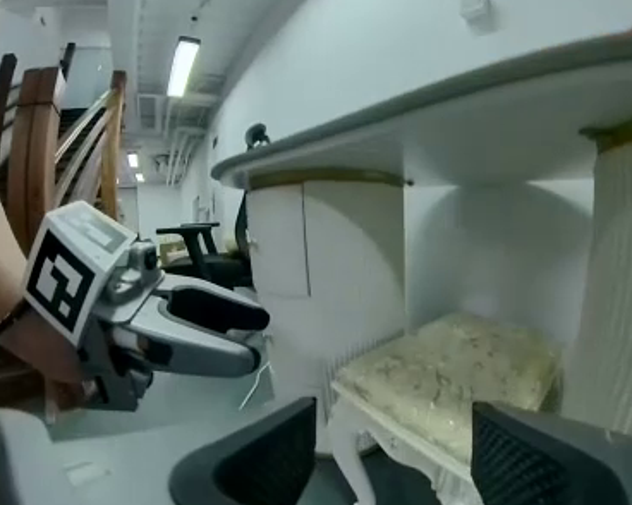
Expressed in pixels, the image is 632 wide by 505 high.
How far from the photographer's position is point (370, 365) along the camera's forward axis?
356 millimetres

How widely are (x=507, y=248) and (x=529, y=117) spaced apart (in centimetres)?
52.0

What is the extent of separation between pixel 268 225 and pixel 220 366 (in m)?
0.402

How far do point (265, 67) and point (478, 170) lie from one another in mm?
2212

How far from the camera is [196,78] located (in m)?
3.217

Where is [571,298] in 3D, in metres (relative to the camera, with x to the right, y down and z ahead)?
(0.609, 0.102, 0.428)

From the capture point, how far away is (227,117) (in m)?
3.059

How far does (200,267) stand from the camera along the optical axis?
48.10 inches

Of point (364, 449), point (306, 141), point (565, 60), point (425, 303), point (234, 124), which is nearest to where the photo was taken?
point (565, 60)

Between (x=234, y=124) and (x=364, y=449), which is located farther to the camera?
(x=234, y=124)

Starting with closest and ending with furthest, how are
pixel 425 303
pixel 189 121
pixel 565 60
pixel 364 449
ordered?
pixel 565 60
pixel 364 449
pixel 425 303
pixel 189 121

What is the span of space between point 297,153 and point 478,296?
2.083 ft

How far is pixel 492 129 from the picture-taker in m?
0.229

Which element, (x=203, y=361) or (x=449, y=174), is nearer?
(x=203, y=361)

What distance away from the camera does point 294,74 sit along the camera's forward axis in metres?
1.578

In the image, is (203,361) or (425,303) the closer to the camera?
(203,361)

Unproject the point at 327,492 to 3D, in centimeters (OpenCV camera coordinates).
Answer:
(-1.1, 58.4, 50.0)

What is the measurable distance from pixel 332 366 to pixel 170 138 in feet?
17.659

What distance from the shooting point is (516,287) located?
55.6cm

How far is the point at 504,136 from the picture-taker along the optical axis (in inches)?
9.53

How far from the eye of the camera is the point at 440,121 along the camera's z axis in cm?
23.1

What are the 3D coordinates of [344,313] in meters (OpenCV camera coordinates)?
(0.057, 0.128, 0.538)

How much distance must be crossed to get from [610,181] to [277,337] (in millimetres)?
642
